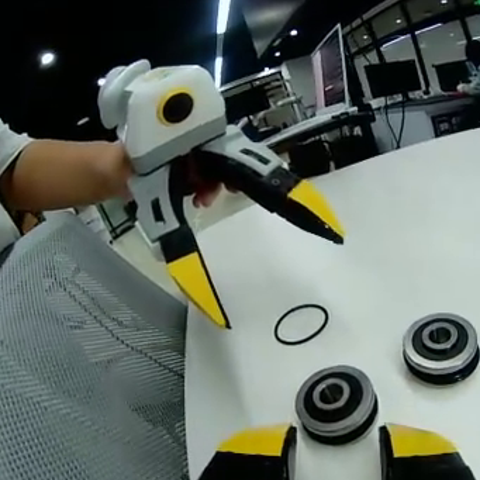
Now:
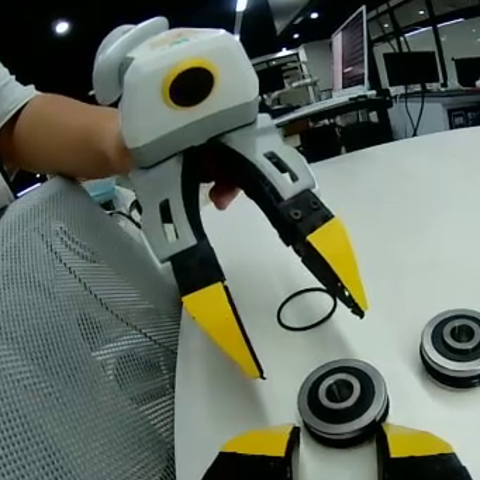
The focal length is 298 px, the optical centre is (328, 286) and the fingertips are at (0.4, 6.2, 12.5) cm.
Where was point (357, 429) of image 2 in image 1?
[348, 426]
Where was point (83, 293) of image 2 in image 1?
[92, 322]
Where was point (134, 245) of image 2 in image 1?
[136, 275]
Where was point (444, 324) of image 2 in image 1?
[423, 328]
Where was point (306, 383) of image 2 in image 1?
[302, 388]
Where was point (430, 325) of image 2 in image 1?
[410, 330]
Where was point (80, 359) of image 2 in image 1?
[95, 382]
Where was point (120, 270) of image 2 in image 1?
[125, 299]
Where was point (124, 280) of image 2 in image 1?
[130, 308]
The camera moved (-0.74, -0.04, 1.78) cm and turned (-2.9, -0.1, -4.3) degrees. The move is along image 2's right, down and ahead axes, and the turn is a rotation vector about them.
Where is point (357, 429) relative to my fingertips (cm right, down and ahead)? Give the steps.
In image 1: (348, 426)
Lens distortion: significant, but it mostly cancels in the depth
With the camera's turn undone = (348, 426) rotated by (2.9, 0.1, 4.3) degrees = (338, 409)
Disparity in y = 409 - 429 = -20 px
Pixels from centre = 409 - 286 = 123 px
Depth = (focal length * move down - pixels from centre * move ahead) / disparity = (298 * (-0.04) - 123 * 1.78) / (-20) = (-11.92 - 218.94) / (-20) = -230.86 / (-20) = 11.5 cm
Right of the camera: about 1.2 cm
Down from the camera: about 6.0 cm
Offset = (right, down, depth) - fingertips = (1.2, 6.0, 11.5) - (0.4, 6.2, 12.5) = (0.8, -0.2, -1.0) cm
Between the fingers? yes
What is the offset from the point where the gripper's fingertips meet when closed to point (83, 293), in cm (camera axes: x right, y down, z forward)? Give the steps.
In image 1: (92, 322)
Lens distortion: too large to triangulate
Depth by eye: about 17.4 cm
Right of the camera: about -19.1 cm
Down from the camera: about 0.6 cm
Offset = (right, down, depth) - fingertips = (-19.1, 0.6, 17.4) - (0.4, 6.2, 12.5) = (-19.5, -5.6, 4.9) cm
Between the fingers? no
